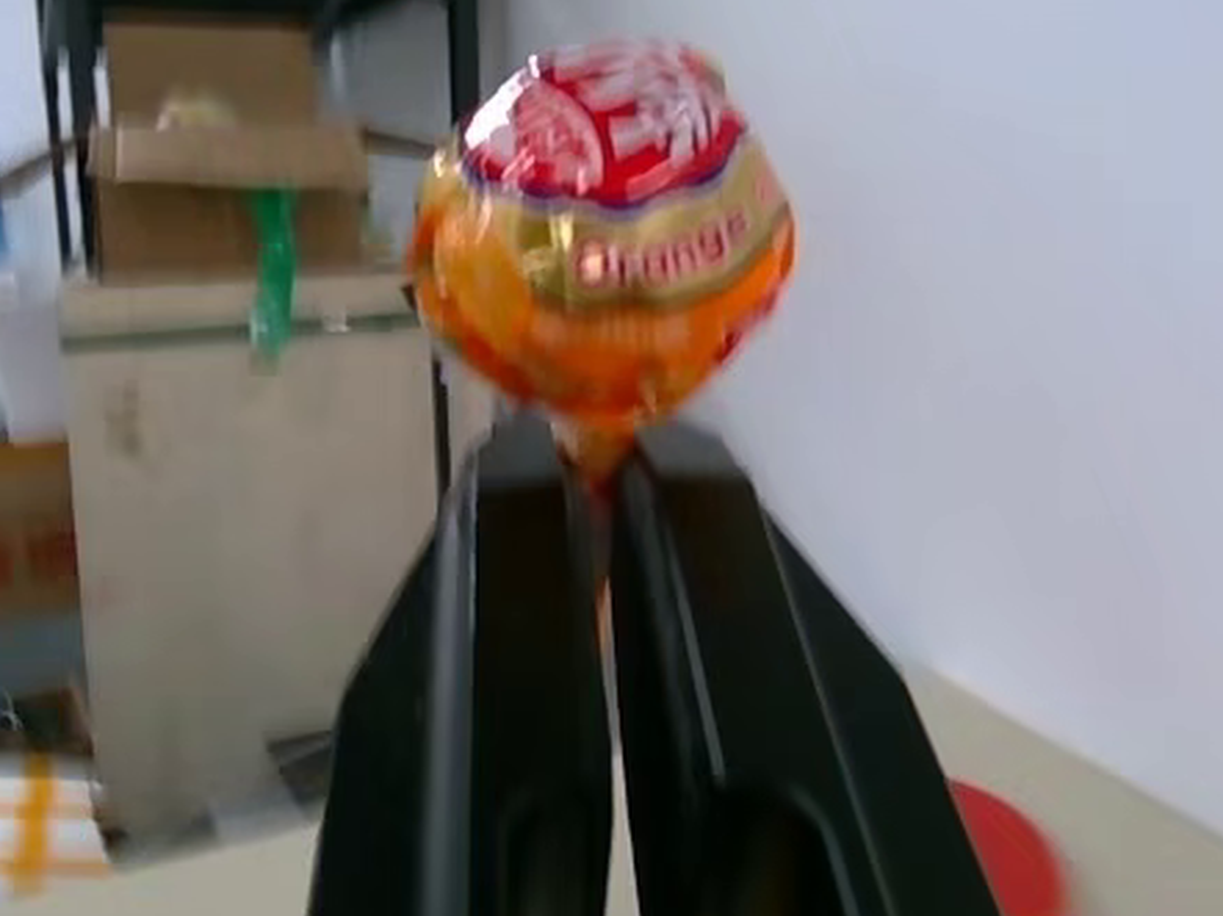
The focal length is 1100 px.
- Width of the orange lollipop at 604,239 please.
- 29mm
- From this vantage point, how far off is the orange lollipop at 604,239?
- 83mm
